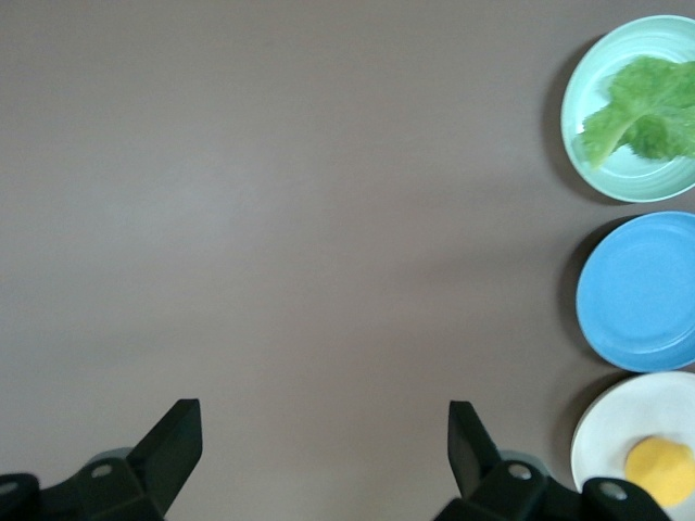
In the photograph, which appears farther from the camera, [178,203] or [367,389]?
[367,389]

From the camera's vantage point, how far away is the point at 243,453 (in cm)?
56.7

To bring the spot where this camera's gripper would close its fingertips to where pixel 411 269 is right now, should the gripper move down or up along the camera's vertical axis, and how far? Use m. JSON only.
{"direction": "up", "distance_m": 0.057}

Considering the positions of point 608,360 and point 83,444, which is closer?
point 608,360

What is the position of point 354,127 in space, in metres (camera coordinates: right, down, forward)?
(0.004, -0.163, 0.497)

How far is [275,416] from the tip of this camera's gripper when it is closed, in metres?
0.427

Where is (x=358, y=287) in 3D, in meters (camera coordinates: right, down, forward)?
(0.010, 0.027, 0.528)

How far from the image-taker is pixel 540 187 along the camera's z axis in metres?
0.506

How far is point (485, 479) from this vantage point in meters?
0.103

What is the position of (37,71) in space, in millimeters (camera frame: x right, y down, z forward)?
(-369, -229, 492)

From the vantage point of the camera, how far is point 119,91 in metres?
0.494

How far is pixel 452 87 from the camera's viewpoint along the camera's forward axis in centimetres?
48.9

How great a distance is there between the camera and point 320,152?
0.502m

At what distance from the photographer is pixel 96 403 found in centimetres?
55.9

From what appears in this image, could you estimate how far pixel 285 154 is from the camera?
50.3 cm

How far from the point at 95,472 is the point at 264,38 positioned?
1.620 ft

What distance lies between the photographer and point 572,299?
0.528 metres

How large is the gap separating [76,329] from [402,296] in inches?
16.67

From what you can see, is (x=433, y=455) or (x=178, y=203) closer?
(x=178, y=203)

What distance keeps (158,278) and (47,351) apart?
184mm

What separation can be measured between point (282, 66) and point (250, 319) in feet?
1.011

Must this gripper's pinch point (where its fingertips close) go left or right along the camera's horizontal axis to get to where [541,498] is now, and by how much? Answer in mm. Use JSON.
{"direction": "right", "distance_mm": 54}

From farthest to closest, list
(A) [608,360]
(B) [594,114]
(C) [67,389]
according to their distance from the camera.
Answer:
(C) [67,389], (A) [608,360], (B) [594,114]

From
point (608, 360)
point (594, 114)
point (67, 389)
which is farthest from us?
point (67, 389)

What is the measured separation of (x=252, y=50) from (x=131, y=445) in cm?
53.5

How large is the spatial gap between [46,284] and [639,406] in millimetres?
777

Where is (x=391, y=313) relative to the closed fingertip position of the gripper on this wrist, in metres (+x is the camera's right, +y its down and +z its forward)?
(0.062, -0.002, 0.368)
